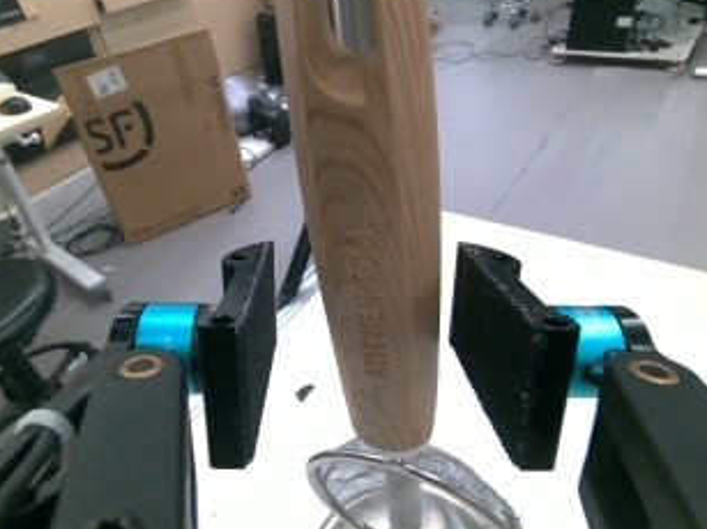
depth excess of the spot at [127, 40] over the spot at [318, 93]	2.31 meters
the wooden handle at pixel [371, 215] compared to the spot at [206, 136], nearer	The wooden handle at pixel [371, 215]
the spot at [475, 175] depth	2.05 meters
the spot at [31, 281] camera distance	0.99 meters
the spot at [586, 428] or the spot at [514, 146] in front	The spot at [586, 428]
